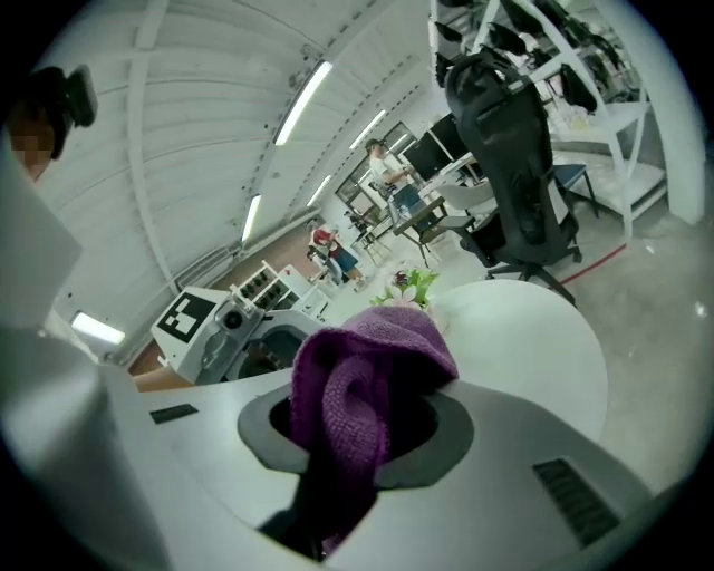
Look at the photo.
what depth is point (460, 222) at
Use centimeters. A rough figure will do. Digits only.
68
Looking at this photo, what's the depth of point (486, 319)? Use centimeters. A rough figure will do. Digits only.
29
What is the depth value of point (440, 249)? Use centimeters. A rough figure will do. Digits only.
215
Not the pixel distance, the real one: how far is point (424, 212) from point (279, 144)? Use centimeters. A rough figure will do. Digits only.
215
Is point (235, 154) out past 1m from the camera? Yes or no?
Yes.
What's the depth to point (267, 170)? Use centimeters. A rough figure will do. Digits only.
243
